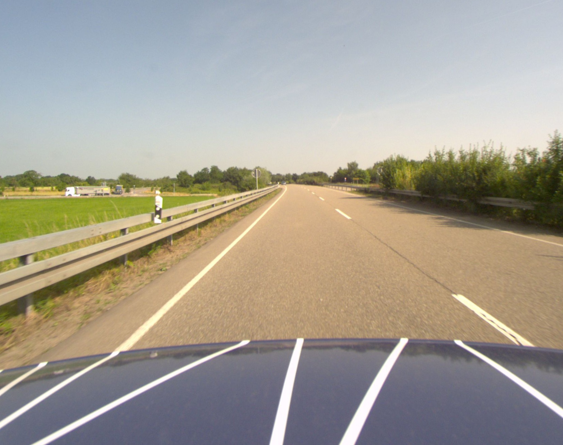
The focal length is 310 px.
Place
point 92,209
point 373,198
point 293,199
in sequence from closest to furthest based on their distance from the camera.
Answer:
point 373,198, point 293,199, point 92,209

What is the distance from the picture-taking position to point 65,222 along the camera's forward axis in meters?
49.4

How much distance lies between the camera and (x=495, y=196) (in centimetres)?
1072

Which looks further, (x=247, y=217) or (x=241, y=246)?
(x=247, y=217)

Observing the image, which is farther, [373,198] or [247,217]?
[373,198]

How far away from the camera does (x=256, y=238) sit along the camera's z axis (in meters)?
9.28

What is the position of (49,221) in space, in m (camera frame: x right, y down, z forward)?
(-35.36, -0.48, 50.15)

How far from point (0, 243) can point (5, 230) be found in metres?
10.7

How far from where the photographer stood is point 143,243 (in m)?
5.83

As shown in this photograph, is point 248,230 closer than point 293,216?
Yes

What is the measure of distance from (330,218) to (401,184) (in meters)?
10.2

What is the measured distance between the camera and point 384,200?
21426 mm

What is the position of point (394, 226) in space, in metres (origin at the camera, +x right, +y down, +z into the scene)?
(3.84, 0.14, 10.23)

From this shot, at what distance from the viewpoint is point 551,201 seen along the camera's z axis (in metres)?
8.06

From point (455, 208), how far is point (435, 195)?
1378 mm

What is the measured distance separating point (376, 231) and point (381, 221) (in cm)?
238

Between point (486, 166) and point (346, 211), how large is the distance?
6366mm

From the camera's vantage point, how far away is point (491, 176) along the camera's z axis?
11.0 m

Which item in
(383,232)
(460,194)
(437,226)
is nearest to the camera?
(383,232)

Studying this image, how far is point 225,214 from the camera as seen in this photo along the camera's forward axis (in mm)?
12001

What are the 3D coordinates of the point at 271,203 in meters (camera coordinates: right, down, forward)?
(-0.61, -1.44, 22.60)

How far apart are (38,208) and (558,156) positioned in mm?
91166

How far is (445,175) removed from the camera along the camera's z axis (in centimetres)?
1368
